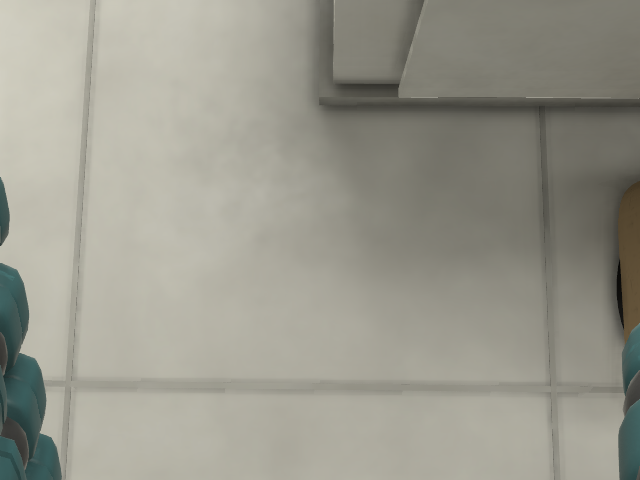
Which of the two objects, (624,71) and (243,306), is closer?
(624,71)

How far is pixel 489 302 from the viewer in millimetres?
1288

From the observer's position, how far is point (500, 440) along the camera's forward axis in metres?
1.25

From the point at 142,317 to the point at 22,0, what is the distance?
77.5 centimetres

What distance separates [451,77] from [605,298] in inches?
22.56

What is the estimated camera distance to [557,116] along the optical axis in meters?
1.34

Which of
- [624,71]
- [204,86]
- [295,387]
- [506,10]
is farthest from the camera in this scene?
[204,86]

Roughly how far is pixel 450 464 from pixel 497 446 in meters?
0.10

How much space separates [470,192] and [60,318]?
2.988ft

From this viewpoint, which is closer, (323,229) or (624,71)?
(624,71)

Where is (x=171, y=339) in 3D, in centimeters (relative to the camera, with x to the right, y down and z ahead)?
(-31.1, 20.8, 128.6)

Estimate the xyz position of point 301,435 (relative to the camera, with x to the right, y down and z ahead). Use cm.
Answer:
(-3.8, 40.0, 125.6)

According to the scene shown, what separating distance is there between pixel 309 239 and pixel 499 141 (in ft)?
1.52

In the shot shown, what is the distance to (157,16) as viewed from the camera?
1.39 metres

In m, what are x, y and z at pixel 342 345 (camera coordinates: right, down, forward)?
(0.047, 0.220, 1.280)

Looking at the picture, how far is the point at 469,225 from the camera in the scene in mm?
1311

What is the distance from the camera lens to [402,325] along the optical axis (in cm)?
128.4

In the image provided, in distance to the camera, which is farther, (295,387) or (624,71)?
(295,387)

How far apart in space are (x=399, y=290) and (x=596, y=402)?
1.507ft

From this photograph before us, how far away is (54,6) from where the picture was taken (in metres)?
1.39

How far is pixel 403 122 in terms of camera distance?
1344 mm

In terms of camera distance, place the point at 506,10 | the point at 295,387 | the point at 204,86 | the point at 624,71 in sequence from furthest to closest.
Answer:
the point at 204,86 > the point at 295,387 > the point at 624,71 > the point at 506,10

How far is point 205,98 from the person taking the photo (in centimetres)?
135.7
